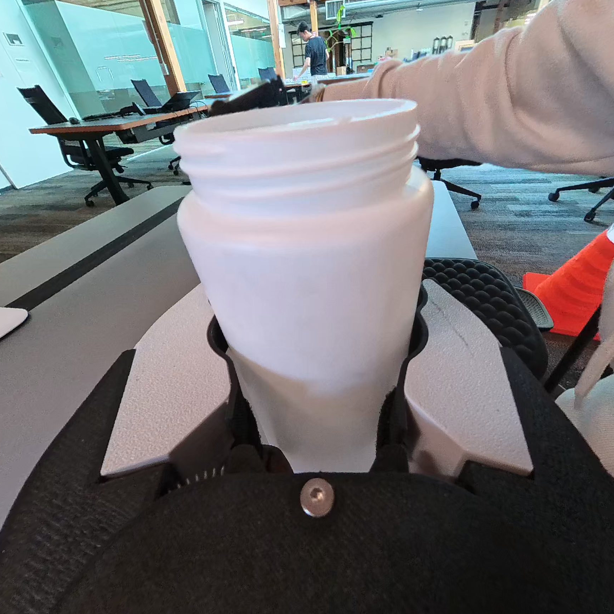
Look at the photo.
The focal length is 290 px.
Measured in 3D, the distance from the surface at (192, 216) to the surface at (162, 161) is 537.0 cm.
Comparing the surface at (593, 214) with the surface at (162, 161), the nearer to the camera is the surface at (593, 214).
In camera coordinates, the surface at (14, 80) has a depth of 378.1 cm.
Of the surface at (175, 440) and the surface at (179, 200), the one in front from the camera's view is the surface at (175, 440).
